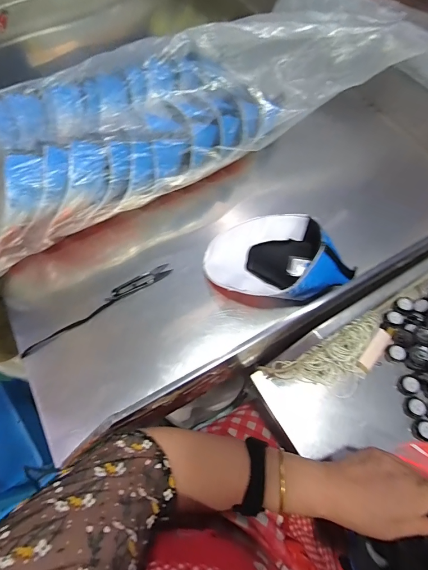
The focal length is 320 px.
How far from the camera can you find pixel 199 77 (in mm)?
531

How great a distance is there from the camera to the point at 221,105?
0.524 meters

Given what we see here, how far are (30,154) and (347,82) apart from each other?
533mm

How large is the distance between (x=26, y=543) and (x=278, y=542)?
1.039ft

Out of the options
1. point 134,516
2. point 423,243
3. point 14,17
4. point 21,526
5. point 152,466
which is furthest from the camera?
point 14,17

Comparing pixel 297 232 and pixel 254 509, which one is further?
pixel 297 232

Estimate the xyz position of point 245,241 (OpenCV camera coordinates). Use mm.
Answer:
(51, -70, 519)

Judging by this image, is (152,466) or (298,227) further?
(298,227)

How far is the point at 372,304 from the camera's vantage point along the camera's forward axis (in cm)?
45.2

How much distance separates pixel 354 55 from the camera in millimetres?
517

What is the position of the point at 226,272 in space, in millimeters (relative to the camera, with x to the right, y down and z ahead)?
(20, -20, 508)

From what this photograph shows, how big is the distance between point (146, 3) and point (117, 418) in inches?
51.81

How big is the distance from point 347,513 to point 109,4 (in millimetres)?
1366

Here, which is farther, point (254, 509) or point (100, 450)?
point (254, 509)

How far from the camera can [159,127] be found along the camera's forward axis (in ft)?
1.673

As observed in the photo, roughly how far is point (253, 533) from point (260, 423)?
20.1 cm

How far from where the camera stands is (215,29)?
515 mm

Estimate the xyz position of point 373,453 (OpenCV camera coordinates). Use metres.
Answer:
(0.174, 0.184, 0.350)

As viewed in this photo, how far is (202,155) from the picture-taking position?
0.535 m

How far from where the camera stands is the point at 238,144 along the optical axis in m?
0.577

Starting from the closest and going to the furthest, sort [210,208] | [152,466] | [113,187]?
[152,466] < [113,187] < [210,208]

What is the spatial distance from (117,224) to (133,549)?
0.493 meters

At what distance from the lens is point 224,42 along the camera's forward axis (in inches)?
20.47
